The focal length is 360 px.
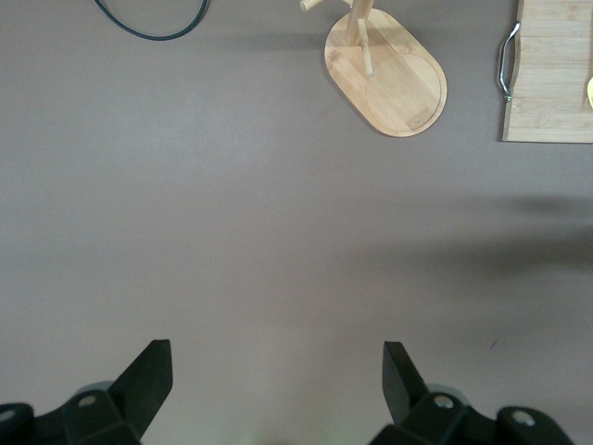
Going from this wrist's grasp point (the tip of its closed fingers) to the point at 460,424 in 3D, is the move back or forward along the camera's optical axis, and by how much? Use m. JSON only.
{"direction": "back", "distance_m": 0.068}

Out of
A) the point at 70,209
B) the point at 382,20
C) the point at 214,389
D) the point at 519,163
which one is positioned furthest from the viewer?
the point at 214,389

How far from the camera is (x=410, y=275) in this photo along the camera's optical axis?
2.072ft

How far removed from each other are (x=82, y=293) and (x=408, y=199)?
0.62 m

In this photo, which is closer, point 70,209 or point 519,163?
point 519,163

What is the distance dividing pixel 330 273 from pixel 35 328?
0.57m

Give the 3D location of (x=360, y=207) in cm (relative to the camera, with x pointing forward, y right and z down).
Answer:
(61.5, 10.5, -3.3)

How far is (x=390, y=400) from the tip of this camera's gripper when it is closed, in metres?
0.05

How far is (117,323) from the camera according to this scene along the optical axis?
2.205 feet

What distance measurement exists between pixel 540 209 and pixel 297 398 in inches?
21.61

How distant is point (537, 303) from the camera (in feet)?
2.07

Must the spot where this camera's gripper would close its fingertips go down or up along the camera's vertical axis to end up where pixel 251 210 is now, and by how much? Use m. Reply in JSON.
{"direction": "up", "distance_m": 0.089}

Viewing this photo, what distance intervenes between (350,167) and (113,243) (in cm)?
44.4

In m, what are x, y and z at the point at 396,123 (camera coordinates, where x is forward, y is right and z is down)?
(0.582, 0.157, -0.167)

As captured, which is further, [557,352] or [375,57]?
[557,352]

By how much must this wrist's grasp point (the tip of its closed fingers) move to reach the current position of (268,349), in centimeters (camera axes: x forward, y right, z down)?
(50.3, -4.8, 16.7)

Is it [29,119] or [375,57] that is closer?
[375,57]

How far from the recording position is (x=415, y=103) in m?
0.57

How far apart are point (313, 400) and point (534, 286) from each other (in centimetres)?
45.0

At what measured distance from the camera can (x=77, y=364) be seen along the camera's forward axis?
0.69 metres

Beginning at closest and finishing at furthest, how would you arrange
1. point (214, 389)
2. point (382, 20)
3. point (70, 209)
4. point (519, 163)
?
point (382, 20) → point (519, 163) → point (70, 209) → point (214, 389)

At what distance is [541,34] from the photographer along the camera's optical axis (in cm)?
54.0

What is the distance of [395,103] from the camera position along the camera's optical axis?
0.58 metres

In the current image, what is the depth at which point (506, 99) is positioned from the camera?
56.9cm

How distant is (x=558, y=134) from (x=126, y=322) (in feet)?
2.66

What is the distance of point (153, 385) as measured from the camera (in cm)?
13.2

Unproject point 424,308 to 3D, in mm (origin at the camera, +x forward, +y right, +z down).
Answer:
(641, 224, 146)
